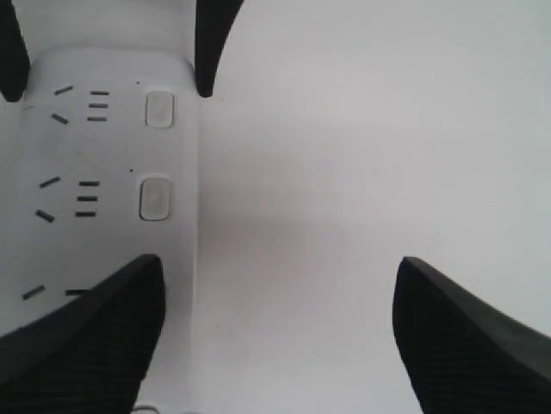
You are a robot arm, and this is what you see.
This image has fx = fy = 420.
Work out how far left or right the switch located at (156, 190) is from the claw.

Something like 49mm to the left.

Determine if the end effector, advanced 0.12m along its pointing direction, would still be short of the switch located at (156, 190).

no

